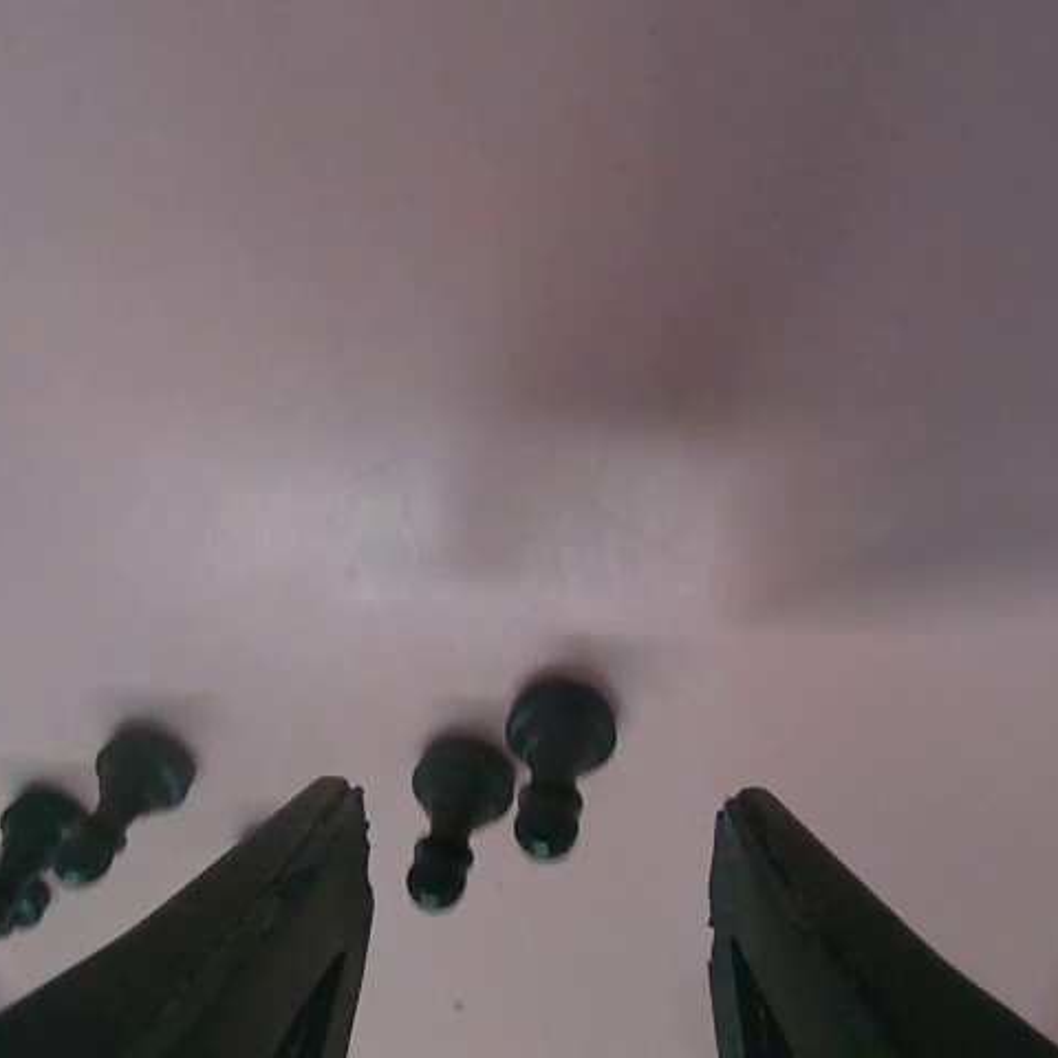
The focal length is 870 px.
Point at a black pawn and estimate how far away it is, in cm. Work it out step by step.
Position in the image: (461, 781)
Endpoints: (410, 892), (486, 740)
Span in pixels = √((486 - 410)² + (892 - 740)²) = 170 px
Real span ≈ 2.4 cm
Distance = focal length × real span / span in pixels = 870 × 2.4 / 170 = 12.3 cm
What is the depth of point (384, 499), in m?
0.112
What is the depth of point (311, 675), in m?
0.129
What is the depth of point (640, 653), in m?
0.118
